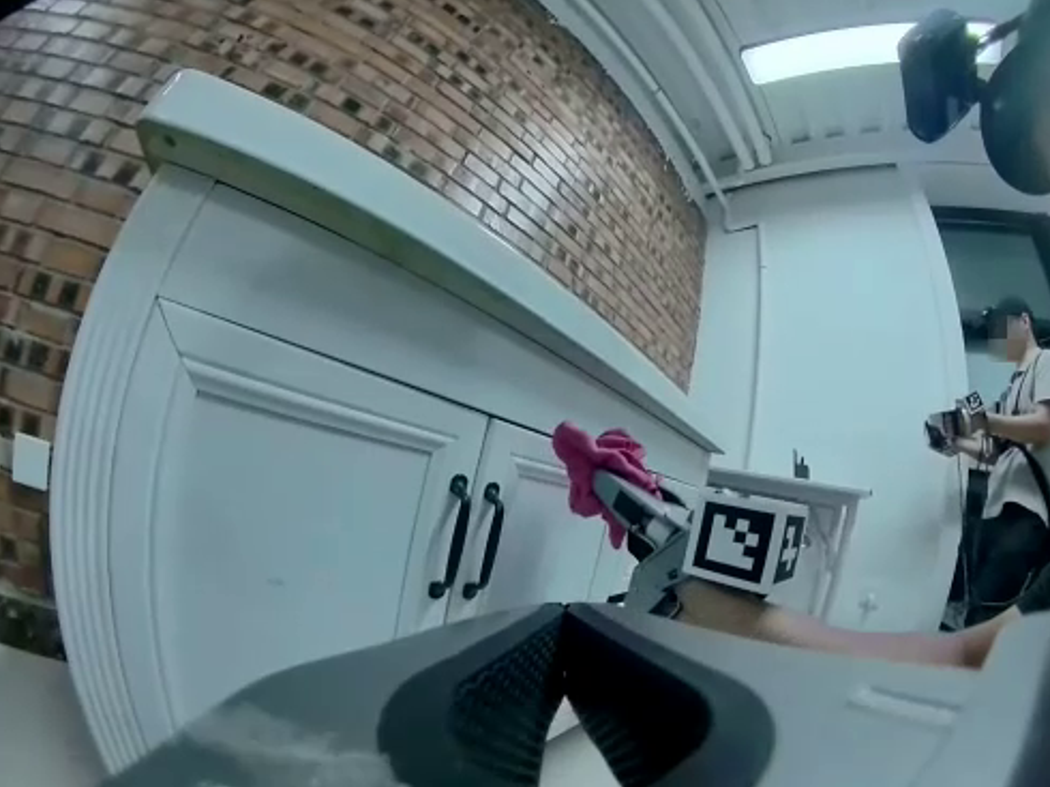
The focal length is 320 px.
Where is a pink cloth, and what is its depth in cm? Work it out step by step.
Location: (613, 451)
Edges: (570, 509), (629, 438)
Size in pixels = sqrt((629 - 570)**2 + (509 - 438)**2) = 92 px
Actual size ~ 9.9 cm
Depth = focal length * actual size / size in pixels = 320 * 9.9 / 92 = 34.4 cm
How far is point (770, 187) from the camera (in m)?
1.654
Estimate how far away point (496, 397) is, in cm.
32.0
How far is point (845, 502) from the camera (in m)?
0.752
